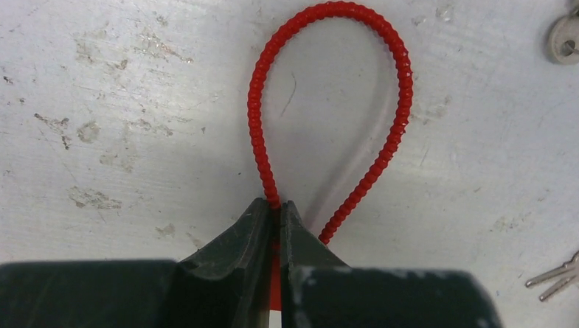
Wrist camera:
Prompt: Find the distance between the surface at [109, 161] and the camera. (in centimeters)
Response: The surface at [109, 161] sits about 13.6 centimeters away.

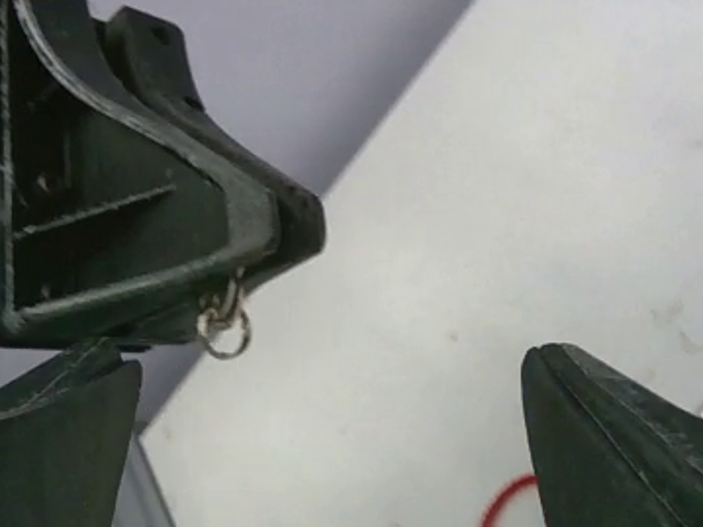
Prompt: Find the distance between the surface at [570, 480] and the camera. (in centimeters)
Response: The surface at [570, 480] sits about 12.2 centimeters away.

